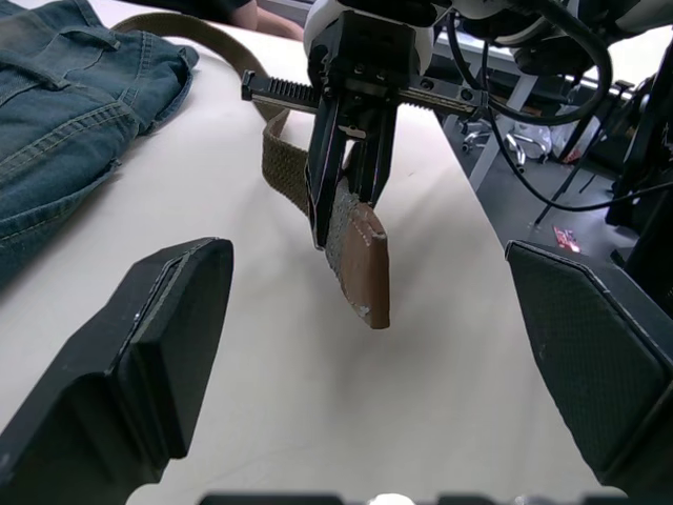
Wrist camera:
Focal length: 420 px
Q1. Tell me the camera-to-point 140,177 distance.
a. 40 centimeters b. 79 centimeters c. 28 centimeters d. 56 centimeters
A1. c

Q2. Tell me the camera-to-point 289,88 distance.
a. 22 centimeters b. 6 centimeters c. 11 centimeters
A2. a

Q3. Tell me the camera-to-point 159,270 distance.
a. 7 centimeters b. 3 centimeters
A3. a

